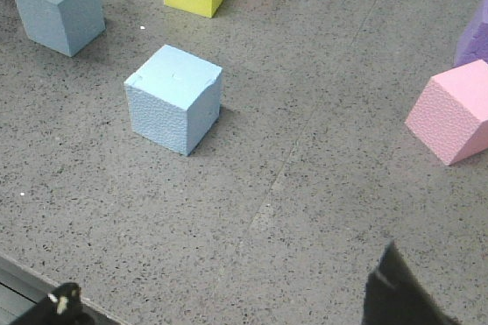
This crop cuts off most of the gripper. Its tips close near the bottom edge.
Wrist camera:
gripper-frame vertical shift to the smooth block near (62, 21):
3.1 inches up
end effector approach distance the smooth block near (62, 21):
13.9 inches
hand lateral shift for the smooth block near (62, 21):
6.1 inches left
